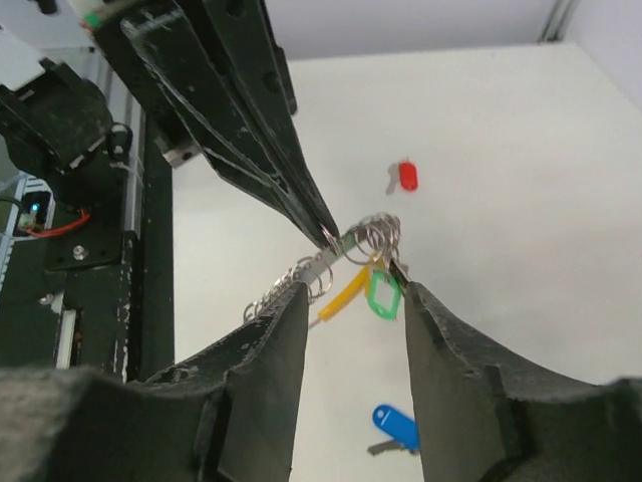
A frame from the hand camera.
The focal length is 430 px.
[INFO] the surface at (522, 141) or the surface at (264, 342) farther away: surface at (522, 141)
[INFO] the table seen at (584, 251) depth (cm): 47.7
[INFO] lens-to-surface at (37, 95) distance (cm): 38.7
